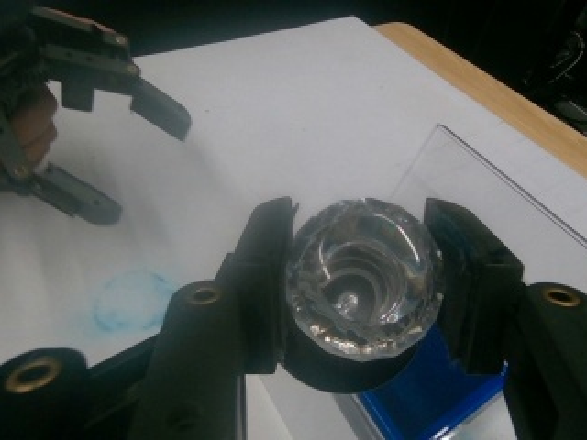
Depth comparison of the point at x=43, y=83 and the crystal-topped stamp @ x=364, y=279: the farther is the point at x=43, y=83.
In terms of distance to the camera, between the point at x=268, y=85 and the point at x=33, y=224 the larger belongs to the point at x=268, y=85.
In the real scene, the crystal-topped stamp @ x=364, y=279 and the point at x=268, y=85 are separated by 38.3 cm, point to point.
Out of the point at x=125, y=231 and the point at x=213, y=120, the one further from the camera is the point at x=213, y=120.
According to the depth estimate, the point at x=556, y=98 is 173.6 cm from the camera.
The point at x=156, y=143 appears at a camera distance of 36.2 cm.
